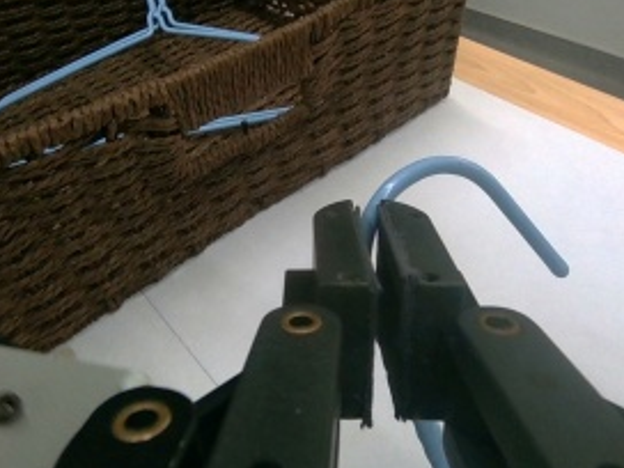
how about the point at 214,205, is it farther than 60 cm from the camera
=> no
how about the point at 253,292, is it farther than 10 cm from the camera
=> yes
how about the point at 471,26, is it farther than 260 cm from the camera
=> no
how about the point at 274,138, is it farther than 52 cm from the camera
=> no
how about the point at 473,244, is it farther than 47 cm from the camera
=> no
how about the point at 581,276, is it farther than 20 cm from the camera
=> yes
